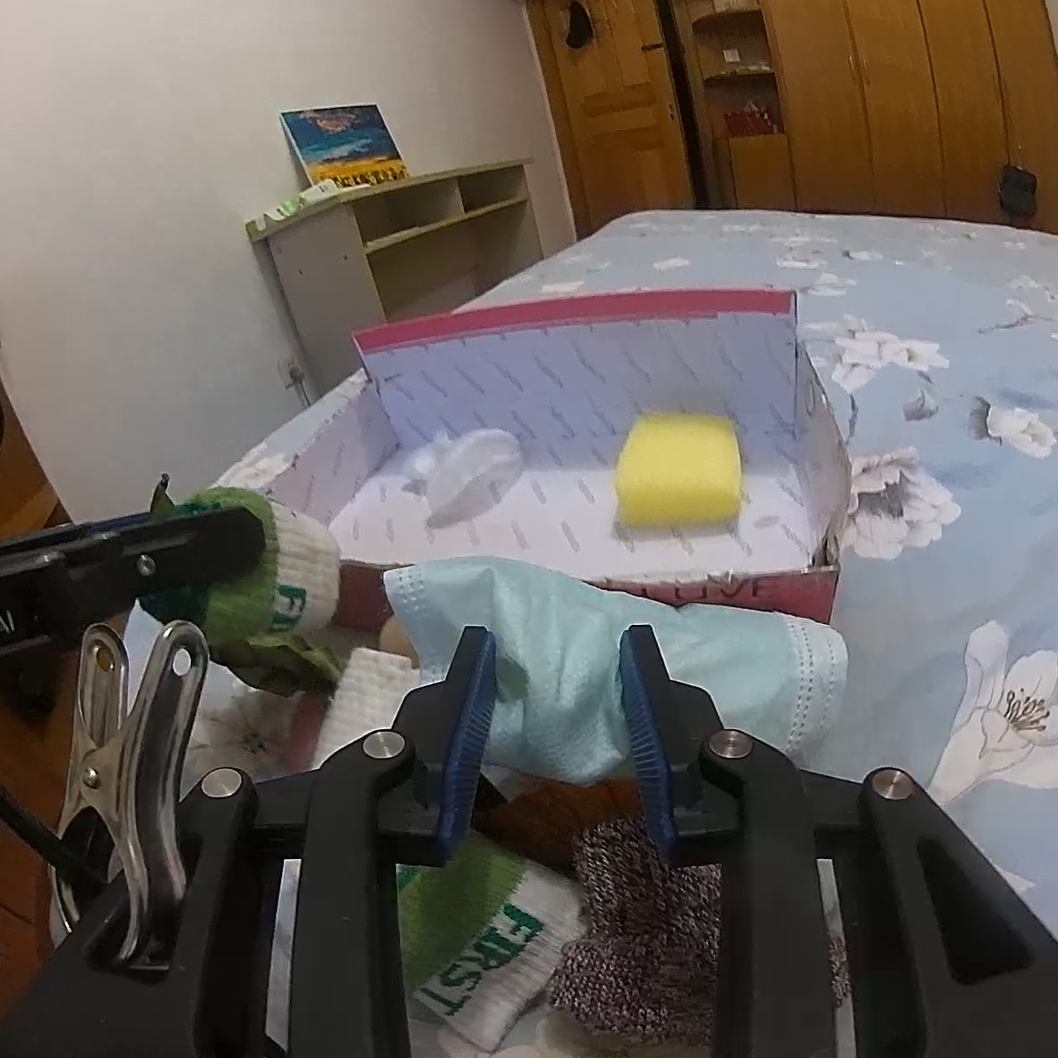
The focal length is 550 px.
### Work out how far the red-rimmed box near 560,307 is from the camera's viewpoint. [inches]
11 inches

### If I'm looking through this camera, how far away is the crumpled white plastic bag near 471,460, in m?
0.29 meters

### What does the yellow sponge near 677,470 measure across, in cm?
6 centimeters

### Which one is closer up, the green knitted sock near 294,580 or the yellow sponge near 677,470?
the green knitted sock

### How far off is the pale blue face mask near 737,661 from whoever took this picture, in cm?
13 centimeters

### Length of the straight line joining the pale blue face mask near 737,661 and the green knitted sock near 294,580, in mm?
126 millimeters

